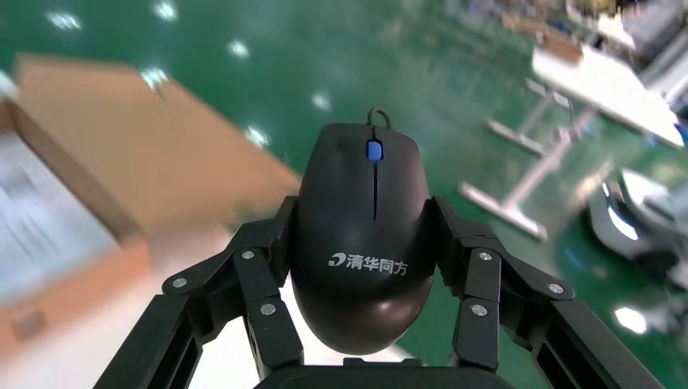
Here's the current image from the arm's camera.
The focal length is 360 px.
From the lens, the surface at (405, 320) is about 13 cm away.
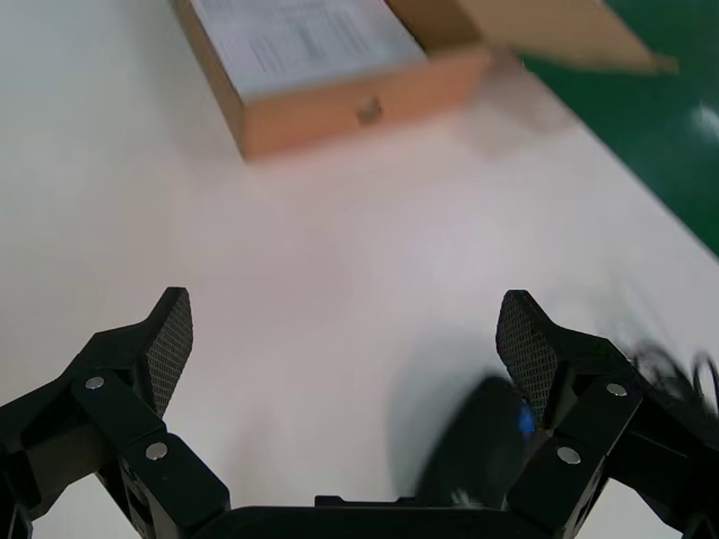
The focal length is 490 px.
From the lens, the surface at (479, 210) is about 33 cm away.
